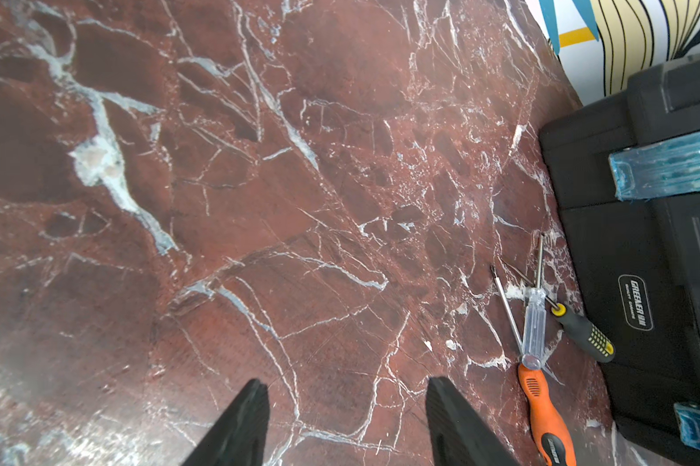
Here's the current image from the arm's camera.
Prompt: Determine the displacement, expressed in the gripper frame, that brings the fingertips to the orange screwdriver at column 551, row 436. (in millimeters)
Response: 191 to the right, 204 down, 98 forward

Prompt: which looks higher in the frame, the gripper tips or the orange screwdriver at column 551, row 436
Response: the gripper tips

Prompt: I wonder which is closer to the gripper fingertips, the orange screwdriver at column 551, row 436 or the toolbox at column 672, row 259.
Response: orange screwdriver

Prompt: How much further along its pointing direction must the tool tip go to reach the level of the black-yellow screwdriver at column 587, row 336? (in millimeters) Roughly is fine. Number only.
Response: 174

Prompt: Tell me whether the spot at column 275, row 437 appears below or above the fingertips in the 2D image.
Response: below

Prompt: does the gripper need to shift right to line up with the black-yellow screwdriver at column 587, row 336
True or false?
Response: true

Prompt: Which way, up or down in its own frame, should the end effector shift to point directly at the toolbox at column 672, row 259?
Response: down

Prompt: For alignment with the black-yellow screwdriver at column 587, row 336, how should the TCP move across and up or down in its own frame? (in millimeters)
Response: 265 to the right, 164 down

